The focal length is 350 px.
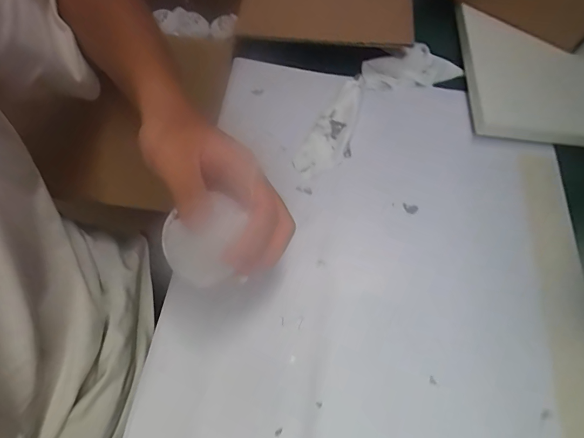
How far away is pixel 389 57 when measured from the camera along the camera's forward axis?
388 millimetres

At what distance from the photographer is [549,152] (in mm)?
341

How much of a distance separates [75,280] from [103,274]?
2.50 inches

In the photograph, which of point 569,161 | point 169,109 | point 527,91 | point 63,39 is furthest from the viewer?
point 527,91

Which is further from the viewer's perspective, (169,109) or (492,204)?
(492,204)

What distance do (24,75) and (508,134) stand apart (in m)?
0.424

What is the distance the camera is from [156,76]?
258mm

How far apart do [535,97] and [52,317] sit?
0.643 metres

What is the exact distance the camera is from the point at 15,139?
11.44 inches

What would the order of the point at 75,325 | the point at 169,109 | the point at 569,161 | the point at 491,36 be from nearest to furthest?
the point at 169,109
the point at 75,325
the point at 569,161
the point at 491,36

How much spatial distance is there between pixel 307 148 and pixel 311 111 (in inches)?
1.68

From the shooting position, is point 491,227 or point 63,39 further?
point 491,227

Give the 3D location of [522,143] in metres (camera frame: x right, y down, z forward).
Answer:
(0.227, -0.075, 0.347)

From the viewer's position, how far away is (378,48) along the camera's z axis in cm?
38.7

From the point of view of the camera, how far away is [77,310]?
342mm

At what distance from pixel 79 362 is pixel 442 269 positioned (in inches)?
14.58

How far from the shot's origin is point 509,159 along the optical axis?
0.342 metres

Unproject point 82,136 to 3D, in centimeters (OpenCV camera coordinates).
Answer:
(-21.9, -8.7, 36.9)

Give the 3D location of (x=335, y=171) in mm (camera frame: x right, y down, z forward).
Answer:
(42, -46, 339)

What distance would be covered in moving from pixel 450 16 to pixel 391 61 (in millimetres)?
102

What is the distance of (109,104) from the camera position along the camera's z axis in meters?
0.355

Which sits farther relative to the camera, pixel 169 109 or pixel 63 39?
pixel 63 39

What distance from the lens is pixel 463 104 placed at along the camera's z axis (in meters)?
0.368
